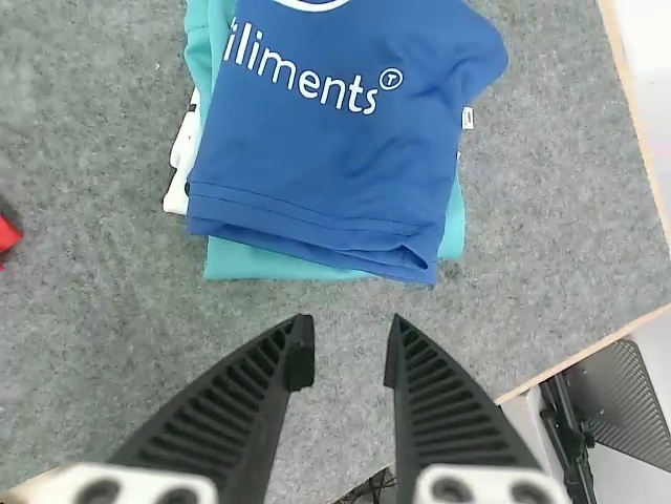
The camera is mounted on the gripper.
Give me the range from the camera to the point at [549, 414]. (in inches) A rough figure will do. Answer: 40 in
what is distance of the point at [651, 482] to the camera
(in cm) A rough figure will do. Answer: 88 cm
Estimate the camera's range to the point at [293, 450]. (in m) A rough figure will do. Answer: 0.30 m
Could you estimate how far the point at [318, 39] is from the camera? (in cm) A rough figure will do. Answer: 24 cm
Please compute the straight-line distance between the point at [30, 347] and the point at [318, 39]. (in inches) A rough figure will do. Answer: 9 in
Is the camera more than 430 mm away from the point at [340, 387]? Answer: no
